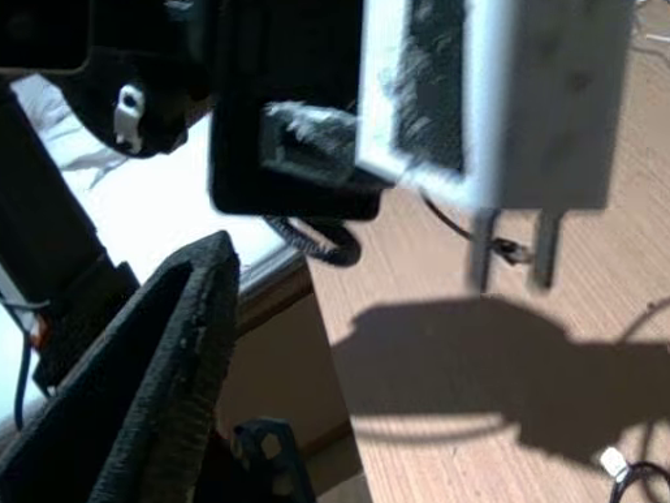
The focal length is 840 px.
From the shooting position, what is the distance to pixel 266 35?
0.229m

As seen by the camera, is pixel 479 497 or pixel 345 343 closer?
pixel 479 497

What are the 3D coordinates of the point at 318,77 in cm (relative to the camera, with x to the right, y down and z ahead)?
(-0.4, -4.7, 23.4)

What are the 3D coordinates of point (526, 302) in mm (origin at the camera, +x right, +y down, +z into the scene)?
(138, 38, 594)

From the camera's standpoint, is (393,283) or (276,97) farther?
(393,283)

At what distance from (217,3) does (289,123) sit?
0.037 meters

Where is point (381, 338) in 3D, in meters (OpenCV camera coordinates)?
(0.038, 0.068, 0.656)

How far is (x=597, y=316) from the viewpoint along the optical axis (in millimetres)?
544

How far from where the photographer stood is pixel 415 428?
56.5 centimetres

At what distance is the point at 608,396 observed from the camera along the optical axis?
49.1cm

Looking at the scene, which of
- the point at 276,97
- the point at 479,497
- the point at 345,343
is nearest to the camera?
the point at 276,97

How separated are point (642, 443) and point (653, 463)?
0.015 m

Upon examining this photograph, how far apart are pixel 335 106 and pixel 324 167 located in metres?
0.022

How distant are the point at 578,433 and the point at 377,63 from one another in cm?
38.7

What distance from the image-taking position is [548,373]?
53.3cm

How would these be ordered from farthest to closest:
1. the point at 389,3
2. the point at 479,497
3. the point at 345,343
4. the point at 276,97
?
the point at 345,343 → the point at 479,497 → the point at 276,97 → the point at 389,3

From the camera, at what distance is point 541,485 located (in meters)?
0.472

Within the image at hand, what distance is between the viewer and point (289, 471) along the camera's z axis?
2.265 feet

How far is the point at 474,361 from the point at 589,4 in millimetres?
479

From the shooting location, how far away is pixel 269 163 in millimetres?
234

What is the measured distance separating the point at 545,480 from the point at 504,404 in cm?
7.1

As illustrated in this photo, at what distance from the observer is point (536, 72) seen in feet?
0.382

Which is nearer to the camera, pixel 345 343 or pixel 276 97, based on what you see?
pixel 276 97
